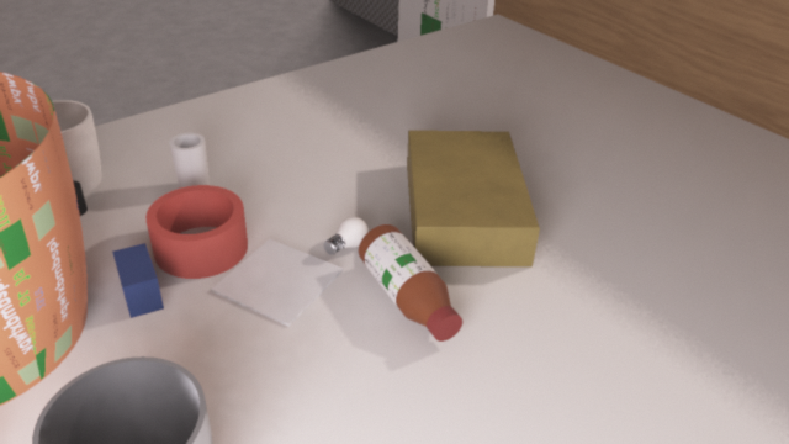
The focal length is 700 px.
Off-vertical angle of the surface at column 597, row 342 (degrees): 90
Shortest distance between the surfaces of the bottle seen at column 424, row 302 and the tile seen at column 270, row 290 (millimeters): 21
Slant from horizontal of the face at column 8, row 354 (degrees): 81
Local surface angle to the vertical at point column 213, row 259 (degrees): 0
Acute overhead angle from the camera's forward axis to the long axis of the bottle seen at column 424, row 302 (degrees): 30
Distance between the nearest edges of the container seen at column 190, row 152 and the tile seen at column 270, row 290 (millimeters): 121
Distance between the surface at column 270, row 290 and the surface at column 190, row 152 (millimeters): 199
